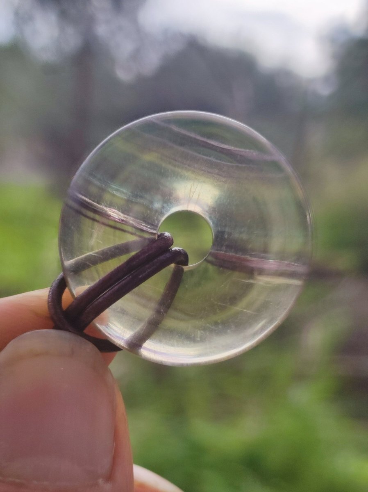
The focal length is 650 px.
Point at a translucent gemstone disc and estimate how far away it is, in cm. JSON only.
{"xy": [199, 213], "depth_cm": 10.3}
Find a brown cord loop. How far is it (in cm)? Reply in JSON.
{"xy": [118, 288], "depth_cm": 10.2}
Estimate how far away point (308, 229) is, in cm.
10.3
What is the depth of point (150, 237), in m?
0.103
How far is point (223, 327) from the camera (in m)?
0.104
